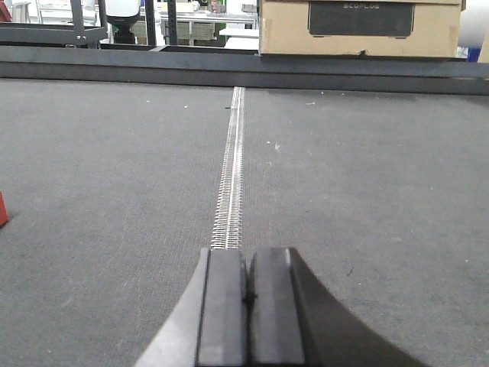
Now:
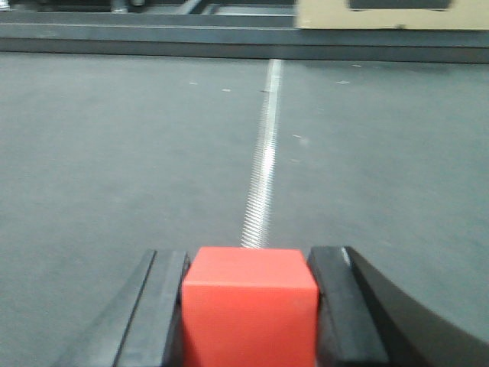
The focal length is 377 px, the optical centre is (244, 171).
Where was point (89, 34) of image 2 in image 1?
[31, 56]
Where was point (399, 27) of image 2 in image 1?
[362, 53]
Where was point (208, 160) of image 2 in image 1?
[163, 162]
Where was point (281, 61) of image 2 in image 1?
[244, 88]
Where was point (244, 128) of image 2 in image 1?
[207, 136]
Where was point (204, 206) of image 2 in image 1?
[157, 205]
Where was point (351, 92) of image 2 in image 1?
[321, 110]
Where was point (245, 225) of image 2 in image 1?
[212, 223]
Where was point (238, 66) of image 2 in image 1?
[198, 90]
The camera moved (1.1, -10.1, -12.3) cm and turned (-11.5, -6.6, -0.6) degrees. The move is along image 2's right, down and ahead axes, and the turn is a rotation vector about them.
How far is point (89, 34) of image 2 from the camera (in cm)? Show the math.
Match in image 1: (31, 56)
Lens distortion: small
Corrected for the turn = (31, 56) rotated by (11.5, 6.6, 0.6) degrees = (72, -26)
Shift in y = -26 − 34 = -60 px
Pixels from centre = -26 − 171 = -197 px
Depth = (focal length × move down − pixels from centre × move ahead) / shift = (377 × (-10.1) − (-197) × (-12.3)) / (-60) = (-3807.7 − 2423.1) / (-60) = -6230.8 / (-60) = 103.8 cm
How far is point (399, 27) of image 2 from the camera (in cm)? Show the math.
Match in image 1: (362, 53)
Lens distortion: small
Corrected for the turn = (362, 53) rotated by (11.5, 6.6, 0.6) degrees = (427, -44)
Shift in y = -44 − 27 = -71 px
Pixels from centre = -44 − 171 = -215 px
Depth = (focal length × move down − pixels from centre × move ahead) / shift = (377 × (-10.1) − (-215) × (-12.3)) / (-71) = (-3807.7 − 2644.5) / (-71) = -6452.2 / (-71) = 90.9 cm
